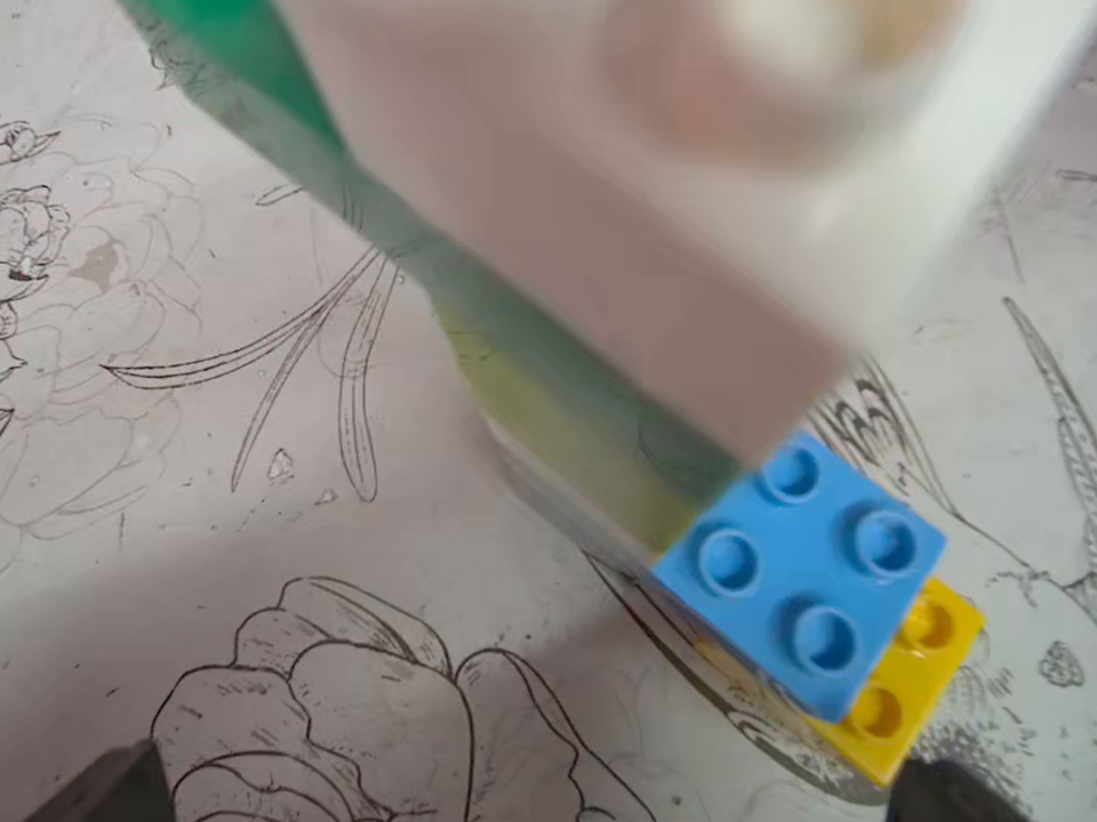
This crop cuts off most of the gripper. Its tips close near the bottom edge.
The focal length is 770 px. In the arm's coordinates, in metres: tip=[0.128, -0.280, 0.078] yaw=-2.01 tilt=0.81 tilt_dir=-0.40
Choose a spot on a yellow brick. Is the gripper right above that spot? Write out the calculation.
Yellow brick: at (930, 645)
Where the gripper would land: (550, 742)
Gap right in the picture ≈ 0.063 m
Gap up in the picture ≈ 0.016 m
Picture right, in the arm's axes = (cos(yaw), sin(yaw)) = (cos(-2.01), sin(-2.01)) = (-0.425, -0.905)
Picture up, in the arm's axes = (-sin(yaw), cos(yaw)) = (0.905, -0.425)
Move = gap right × picture right + gap up × picture up = 0.063 × (-0.425, -0.905) + 0.016 × (0.905, -0.425) = (-0.012, -0.064) m
Target = tip + move = (0.128, -0.280) + (-0.012, -0.064) = (0.116, -0.344) m
Distance to move = √((-0.012)² + (-0.064)²) = 0.065 m
Lined up (within 0.02 m)? 0.065 ≥ 0.02, so no
